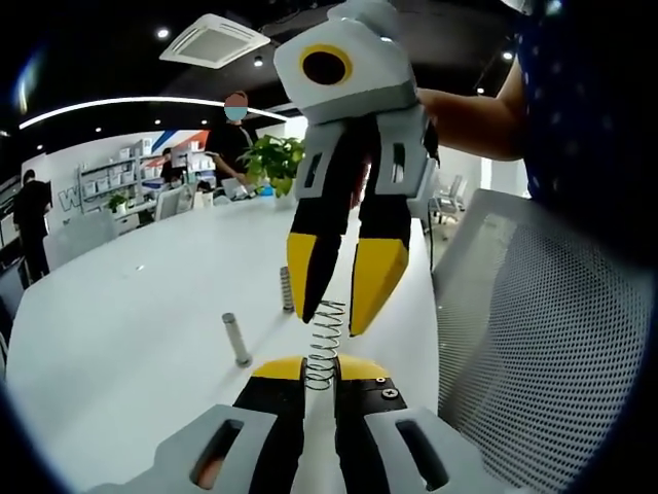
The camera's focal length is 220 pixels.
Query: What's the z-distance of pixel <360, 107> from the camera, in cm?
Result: 11.2
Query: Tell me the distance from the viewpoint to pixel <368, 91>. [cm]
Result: 9.7
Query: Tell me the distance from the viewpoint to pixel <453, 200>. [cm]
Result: 300.5
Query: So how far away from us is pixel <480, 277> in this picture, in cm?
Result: 22.9
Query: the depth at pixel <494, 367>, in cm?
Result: 13.0
